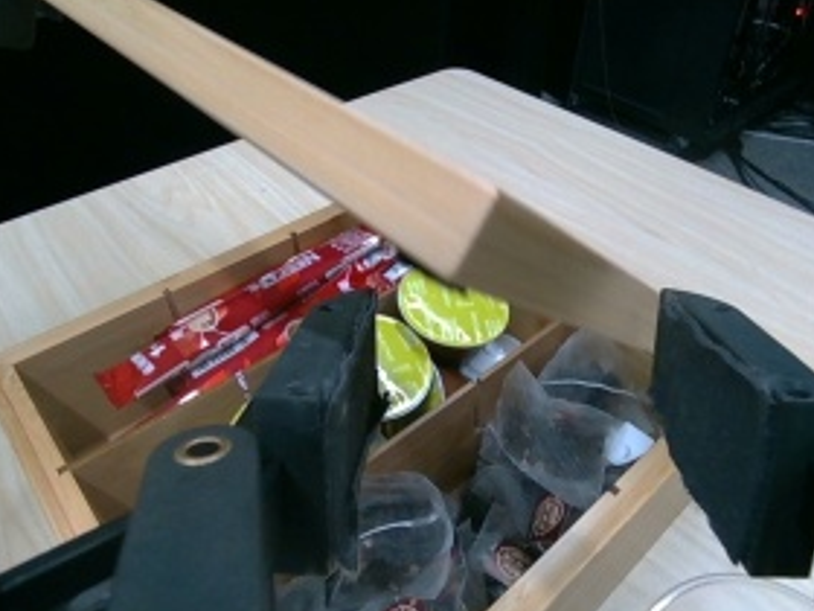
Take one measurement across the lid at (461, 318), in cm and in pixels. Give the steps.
True size ≈ 5.1 cm
Edge pixels: (398, 296), (502, 333)
Size in pixels = √((502 − 398)² + (333 − 296)²) = 110 px
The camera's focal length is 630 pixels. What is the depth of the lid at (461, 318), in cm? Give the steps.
Distance = focal length × true size ÷ size in pixels = 630 × 5.1 ÷ 110 = 29.2 cm
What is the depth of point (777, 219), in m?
0.49
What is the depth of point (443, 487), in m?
0.28
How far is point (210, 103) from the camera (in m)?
0.12
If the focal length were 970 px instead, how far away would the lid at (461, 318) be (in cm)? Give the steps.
Distance = focal length × true size ÷ size in pixels = 970 × 5.1 ÷ 110 = 45.0 cm
